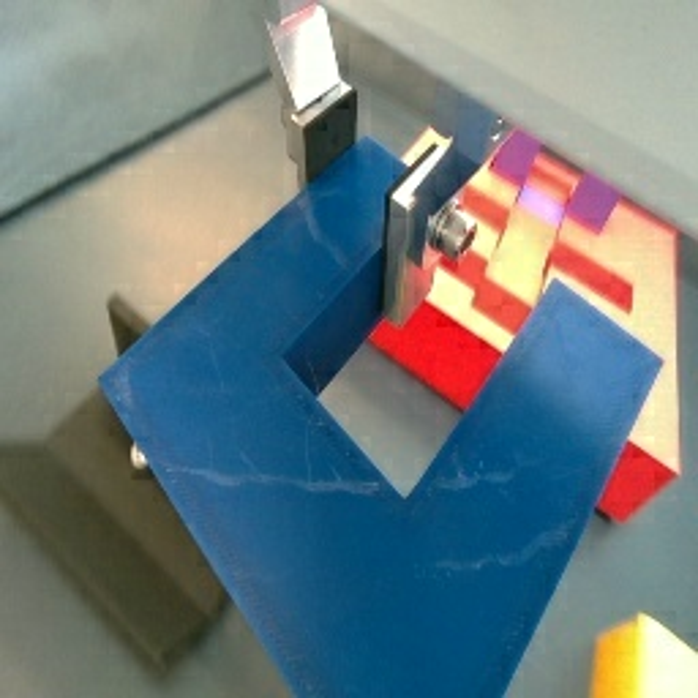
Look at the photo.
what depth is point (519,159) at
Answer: 365 mm.
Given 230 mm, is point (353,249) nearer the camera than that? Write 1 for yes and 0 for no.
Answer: 1
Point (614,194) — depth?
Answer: 339 mm.
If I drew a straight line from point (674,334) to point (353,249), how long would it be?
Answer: 298 mm.
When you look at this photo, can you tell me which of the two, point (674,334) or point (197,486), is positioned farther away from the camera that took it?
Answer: Point (674,334).
